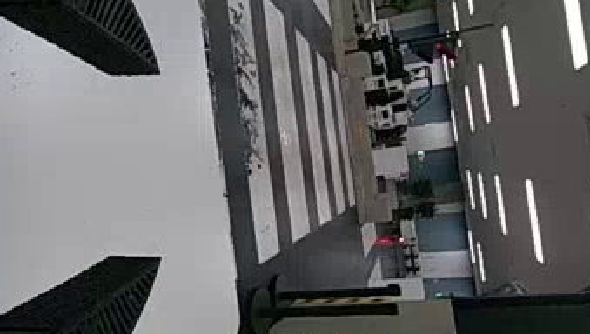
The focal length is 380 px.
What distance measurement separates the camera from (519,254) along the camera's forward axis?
7047mm

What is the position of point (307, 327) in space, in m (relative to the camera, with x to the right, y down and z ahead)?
(0.084, 1.131, 2.655)

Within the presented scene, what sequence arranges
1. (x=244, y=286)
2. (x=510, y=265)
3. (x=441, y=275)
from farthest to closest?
(x=441, y=275)
(x=510, y=265)
(x=244, y=286)

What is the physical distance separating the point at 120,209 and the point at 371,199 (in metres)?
6.94

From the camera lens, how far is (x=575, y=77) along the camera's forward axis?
12.333 ft

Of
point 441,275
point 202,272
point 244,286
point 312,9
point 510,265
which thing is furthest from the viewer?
point 441,275

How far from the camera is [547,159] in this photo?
4.91m

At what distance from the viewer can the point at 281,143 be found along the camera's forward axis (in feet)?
10.96

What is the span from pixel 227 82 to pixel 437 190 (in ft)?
36.58

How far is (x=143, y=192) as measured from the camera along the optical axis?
522 mm

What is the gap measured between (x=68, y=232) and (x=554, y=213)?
576.8cm

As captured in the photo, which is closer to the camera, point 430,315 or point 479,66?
point 430,315

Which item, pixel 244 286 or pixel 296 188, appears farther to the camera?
pixel 296 188

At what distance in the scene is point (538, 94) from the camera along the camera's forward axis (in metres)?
4.88

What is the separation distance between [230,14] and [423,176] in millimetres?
10854

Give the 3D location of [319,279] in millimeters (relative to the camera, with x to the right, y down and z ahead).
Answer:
(248, 1151, 3882)

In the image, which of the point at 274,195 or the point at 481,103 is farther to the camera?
the point at 481,103

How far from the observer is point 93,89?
46.1cm

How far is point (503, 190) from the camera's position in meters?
7.67

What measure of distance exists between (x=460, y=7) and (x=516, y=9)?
4311 millimetres

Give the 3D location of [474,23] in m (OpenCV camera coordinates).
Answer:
(3.904, -3.133, 8.202)

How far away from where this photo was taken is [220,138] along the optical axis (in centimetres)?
231.5

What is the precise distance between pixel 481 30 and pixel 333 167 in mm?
4812
